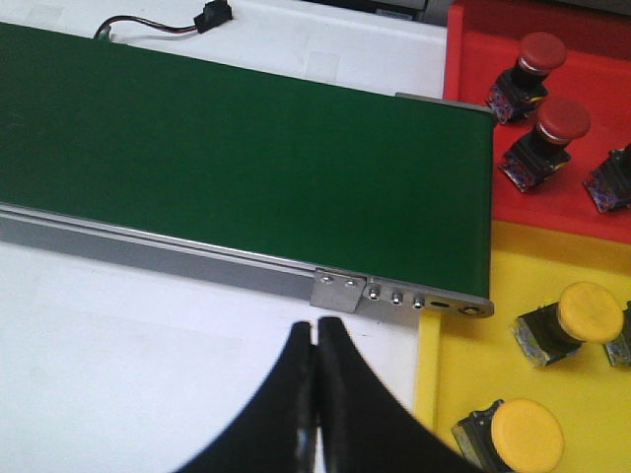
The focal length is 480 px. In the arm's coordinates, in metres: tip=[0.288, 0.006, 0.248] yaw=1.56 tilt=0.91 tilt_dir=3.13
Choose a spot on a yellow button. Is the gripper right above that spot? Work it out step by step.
Yellow button: pixel (526, 436)
Where the gripper would land: (323, 461)
Offset right in the image ≈ 0.108 m
Offset up in the image ≈ 0.002 m
Image right, in the arm's axes = (cos(yaw), sin(yaw)) = (cos(1.56), sin(1.56)) = (0.011, 1.000)
Image up, in the arm's axes = (-sin(yaw), cos(yaw)) = (-1.000, 0.011)
Move = offset right × image right + offset up × image up = 0.108 × (0.011, 1.000) + 0.002 × (-1.000, 0.011) = (-0.001, 0.108) m
Goal = tip + move = (0.288, 0.006) + (-0.001, 0.108) = (0.287, 0.114) m
Distance to move = √((-0.001)² + 0.108²) = 0.108 m
Lined up (within 0.02 m)? 0.108 ≥ 0.02, so no
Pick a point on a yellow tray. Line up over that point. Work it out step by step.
Yellow tray: pixel (474, 365)
Where the gripper would land: (323, 461)
Offset right in the image ≈ 0.110 m
Offset up in the image ≈ 0.058 m
Image right, in the arm's axes = (cos(yaw), sin(yaw)) = (cos(1.56), sin(1.56)) = (0.011, 1.000)
Image up, in the arm's axes = (-sin(yaw), cos(yaw)) = (-1.000, 0.011)
Move = offset right × image right + offset up × image up = 0.110 × (0.011, 1.000) + 0.058 × (-1.000, 0.011) = (-0.057, 0.111) m
Goal = tip + move = (0.288, 0.006) + (-0.057, 0.111) = (0.231, 0.117) m
Distance to move = √((-0.057)² + 0.111²) = 0.125 m
Lined up before the move (within 0.02 m)? 0.125 ≥ 0.02, so no
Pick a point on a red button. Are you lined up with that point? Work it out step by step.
Red button: pixel (544, 53)
Where the gripper would land: (323, 461)
Offset right in the image ≈ 0.185 m
Offset up in the image ≈ 0.280 m
Image right, in the arm's axes = (cos(yaw), sin(yaw)) = (cos(1.56), sin(1.56)) = (0.011, 1.000)
Image up, in the arm's axes = (-sin(yaw), cos(yaw)) = (-1.000, 0.011)
Move = offset right × image right + offset up × image up = 0.185 × (0.011, 1.000) + 0.280 × (-1.000, 0.011) = (-0.278, 0.188) m
Goal = tip + move = (0.288, 0.006) + (-0.278, 0.188) = (0.010, 0.194) m
Distance to move = √((-0.278)² + 0.188²) = 0.336 m
Lined up (within 0.02 m)? 0.336 ≥ 0.02, so no
